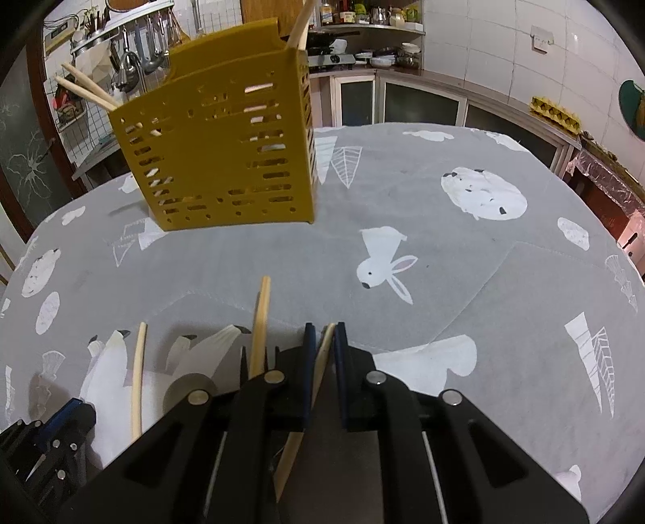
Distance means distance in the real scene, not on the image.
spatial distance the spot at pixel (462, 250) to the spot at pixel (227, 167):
0.181 m.
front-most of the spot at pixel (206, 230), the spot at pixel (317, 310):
The spot at pixel (317, 310).
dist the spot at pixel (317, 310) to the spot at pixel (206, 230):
0.124 m.
